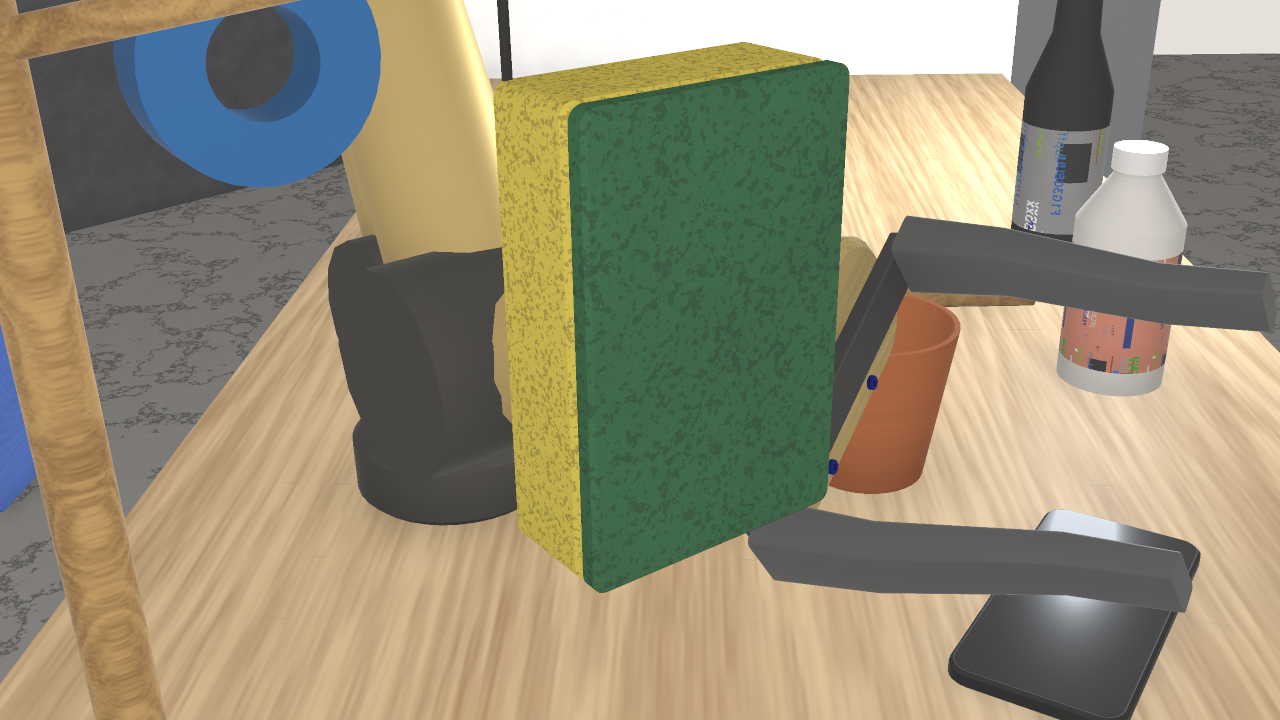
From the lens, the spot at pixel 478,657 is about 567mm away.
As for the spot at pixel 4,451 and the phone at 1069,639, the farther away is the spot at pixel 4,451.
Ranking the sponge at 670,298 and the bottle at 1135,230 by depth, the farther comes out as the bottle.
